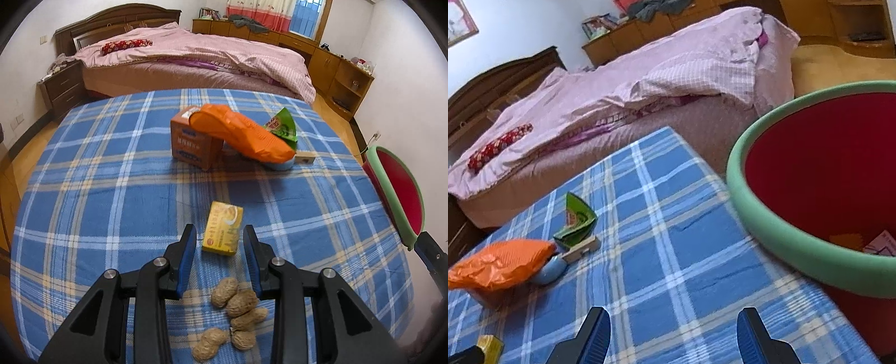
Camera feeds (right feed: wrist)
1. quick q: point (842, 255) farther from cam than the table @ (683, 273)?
no
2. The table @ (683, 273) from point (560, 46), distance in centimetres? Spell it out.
three hundred fifty-three centimetres
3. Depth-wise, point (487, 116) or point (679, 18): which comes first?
point (487, 116)
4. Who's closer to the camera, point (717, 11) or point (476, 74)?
point (476, 74)
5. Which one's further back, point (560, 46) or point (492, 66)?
point (560, 46)
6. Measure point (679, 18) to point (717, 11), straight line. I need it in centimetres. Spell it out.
thirty-nine centimetres
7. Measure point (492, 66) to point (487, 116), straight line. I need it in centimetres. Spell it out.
fifty-seven centimetres
